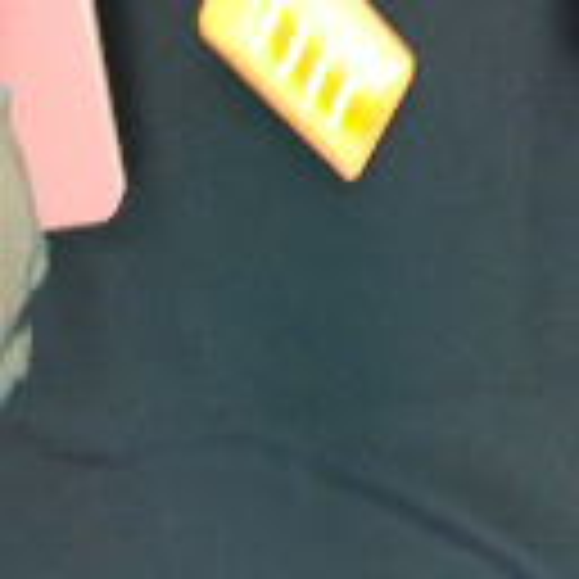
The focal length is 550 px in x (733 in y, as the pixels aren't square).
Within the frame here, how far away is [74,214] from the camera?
0.289 m

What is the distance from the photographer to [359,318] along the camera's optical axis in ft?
1.168

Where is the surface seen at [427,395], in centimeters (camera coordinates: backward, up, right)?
(-37.6, -5.1, 9.4)

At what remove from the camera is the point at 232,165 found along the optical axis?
32.1 centimetres

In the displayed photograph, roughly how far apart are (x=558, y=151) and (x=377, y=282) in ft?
0.387

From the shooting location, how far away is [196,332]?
356 mm

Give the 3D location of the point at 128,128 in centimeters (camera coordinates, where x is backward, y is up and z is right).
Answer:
(-31.3, 7.0, -9.0)

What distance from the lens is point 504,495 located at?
40.4cm

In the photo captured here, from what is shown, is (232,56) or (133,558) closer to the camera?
(232,56)

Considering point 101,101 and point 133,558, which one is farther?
point 133,558

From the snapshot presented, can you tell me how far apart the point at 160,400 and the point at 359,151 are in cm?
18.3

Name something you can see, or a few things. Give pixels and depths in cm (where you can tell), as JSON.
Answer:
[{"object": "dark tabletop", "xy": [318, 386], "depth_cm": 37.2}, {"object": "bread", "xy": [309, 74], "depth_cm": 28.1}, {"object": "pink slab", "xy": [61, 115]}]

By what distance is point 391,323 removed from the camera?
35.7cm

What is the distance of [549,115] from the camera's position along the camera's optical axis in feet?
1.036

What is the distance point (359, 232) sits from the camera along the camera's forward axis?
1.105 ft

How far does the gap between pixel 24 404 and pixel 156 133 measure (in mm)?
169

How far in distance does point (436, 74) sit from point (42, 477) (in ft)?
1.071
